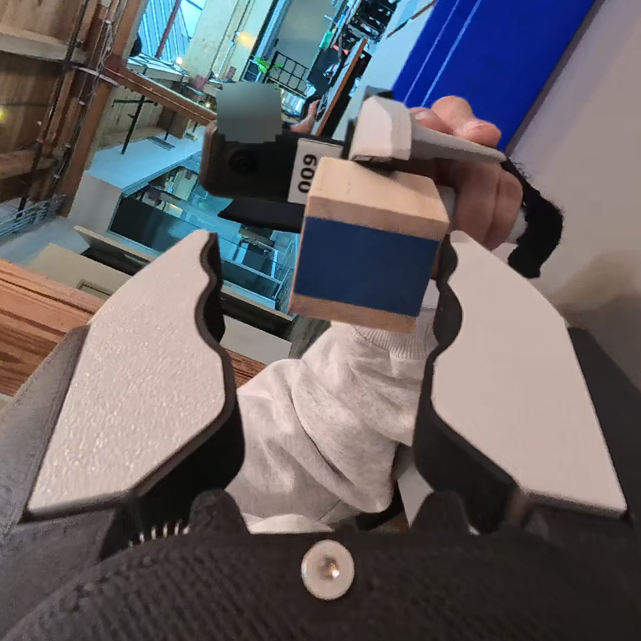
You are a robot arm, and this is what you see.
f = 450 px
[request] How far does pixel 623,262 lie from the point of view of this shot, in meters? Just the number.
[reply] 0.255
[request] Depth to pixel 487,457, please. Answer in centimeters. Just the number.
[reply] 6.8
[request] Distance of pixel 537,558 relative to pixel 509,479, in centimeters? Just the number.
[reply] 1.2
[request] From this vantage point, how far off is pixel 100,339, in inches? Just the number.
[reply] 3.5
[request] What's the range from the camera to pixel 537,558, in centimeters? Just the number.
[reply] 5.5
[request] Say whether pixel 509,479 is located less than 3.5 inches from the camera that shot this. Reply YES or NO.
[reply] YES
